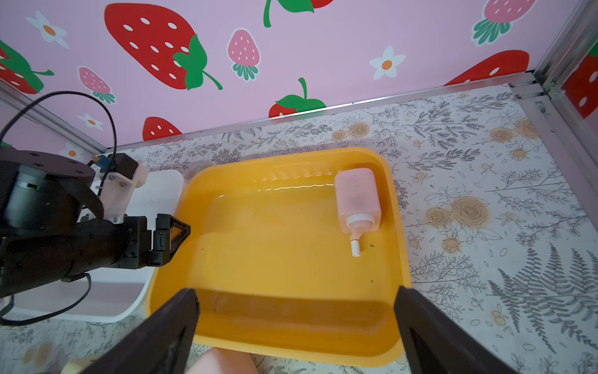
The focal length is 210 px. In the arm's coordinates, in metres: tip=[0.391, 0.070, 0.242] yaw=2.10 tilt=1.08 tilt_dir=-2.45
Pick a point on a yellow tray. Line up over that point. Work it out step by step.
Yellow tray: at (293, 299)
Where the gripper would land: (347, 325)
Offset right in the picture ~ -0.074 m
Offset up in the picture ~ 0.030 m
Picture right, in the arm's axes = (cos(yaw), sin(yaw)) = (cos(2.10), sin(2.10)) = (-0.505, 0.863)
Picture up, in the arm's axes = (-sin(yaw), cos(yaw)) = (-0.863, -0.505)
Move = offset right * picture right + offset up * picture up = -0.074 * (-0.505, 0.863) + 0.030 * (-0.863, -0.505) = (0.011, -0.079) m
New position = tip + move = (0.391, 0.070) + (0.011, -0.079) = (0.402, -0.009) m
Distance to move = sqrt(0.011**2 + (-0.079)**2) = 0.080 m
Lined up before the move (within 0.02 m)? 0.080 >= 0.02, so no
